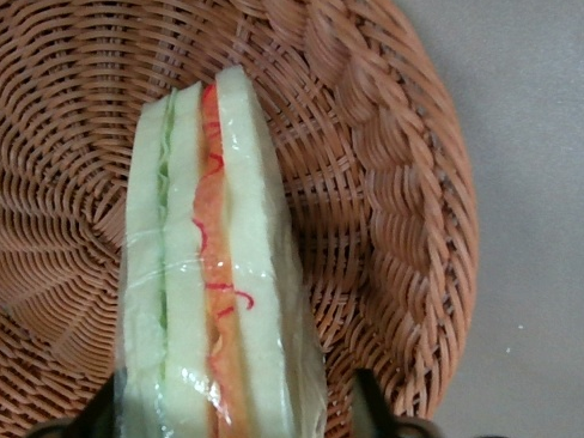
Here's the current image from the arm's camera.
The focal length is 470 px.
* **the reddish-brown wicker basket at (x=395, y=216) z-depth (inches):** 7
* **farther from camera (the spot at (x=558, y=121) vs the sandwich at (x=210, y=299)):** spot at (x=558, y=121)
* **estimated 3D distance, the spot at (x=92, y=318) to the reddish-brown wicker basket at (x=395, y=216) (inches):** 6
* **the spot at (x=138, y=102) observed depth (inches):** 8
